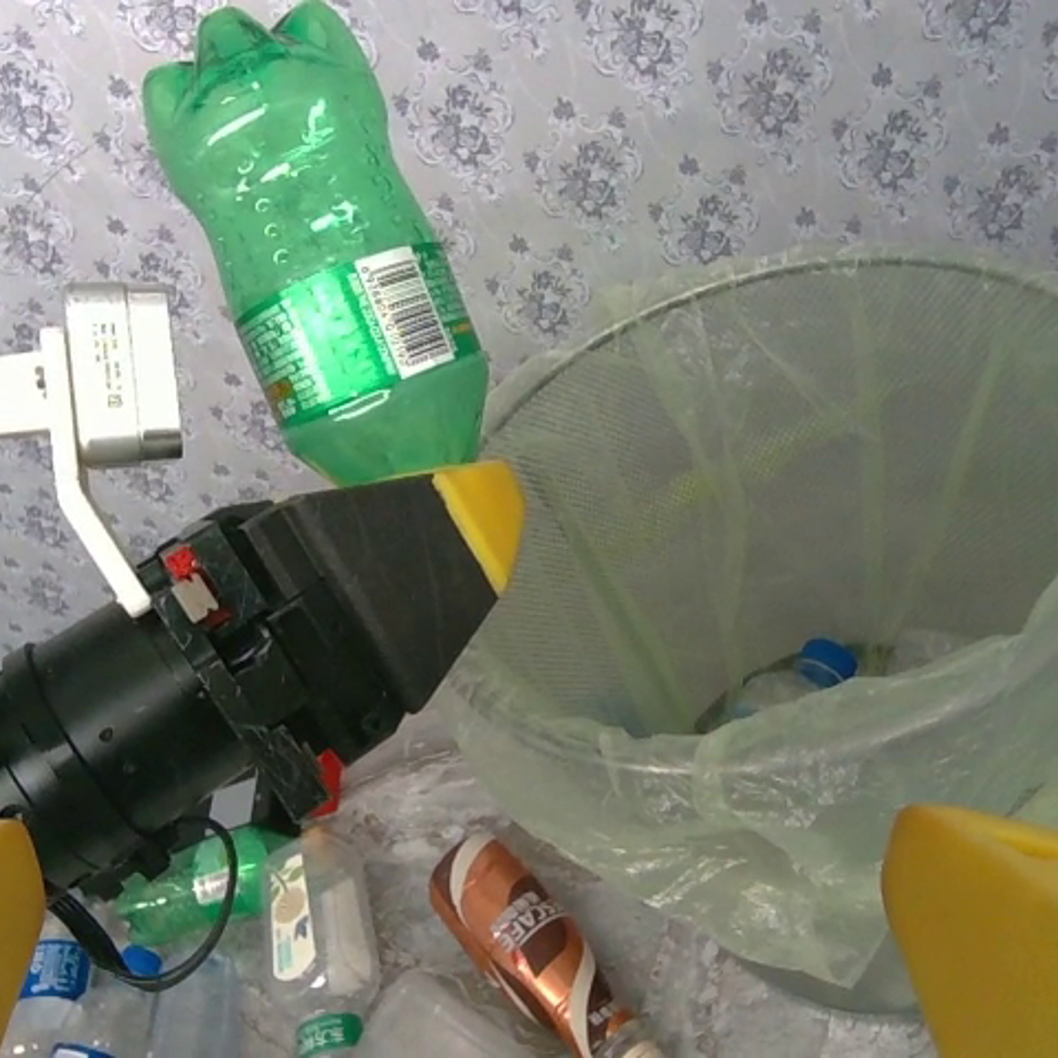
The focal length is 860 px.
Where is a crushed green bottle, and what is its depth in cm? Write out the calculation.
Location: (270, 142)
Edge pixels: (224, 286), (417, 203)
Apparent size = √((417 - 224)² + (286 - 203)²) = 210 px
Physical size ≈ 5.5 cm
Depth = focal length × physical size / apparent size = 860 × 5.5 / 210 = 22.5 cm
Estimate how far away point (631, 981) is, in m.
0.480
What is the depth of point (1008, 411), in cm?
35.3
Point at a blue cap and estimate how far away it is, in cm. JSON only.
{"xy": [825, 662], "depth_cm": 52.9}
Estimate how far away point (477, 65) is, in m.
0.500
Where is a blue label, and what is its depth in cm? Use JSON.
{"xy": [60, 968], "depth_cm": 62.1}
